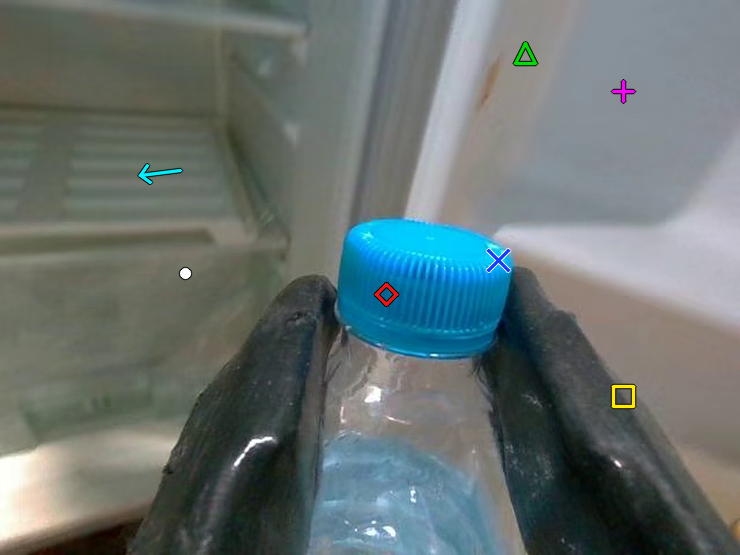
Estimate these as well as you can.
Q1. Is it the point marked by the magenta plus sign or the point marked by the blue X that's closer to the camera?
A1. the point marked by the blue X

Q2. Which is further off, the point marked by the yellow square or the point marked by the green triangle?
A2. the point marked by the green triangle

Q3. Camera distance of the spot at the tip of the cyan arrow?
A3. 41 cm

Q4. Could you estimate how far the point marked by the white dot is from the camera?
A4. 41 cm

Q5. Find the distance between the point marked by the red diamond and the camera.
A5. 8 cm

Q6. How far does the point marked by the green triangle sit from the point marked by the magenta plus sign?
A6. 6 cm

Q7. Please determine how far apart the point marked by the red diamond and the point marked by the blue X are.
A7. 2 cm

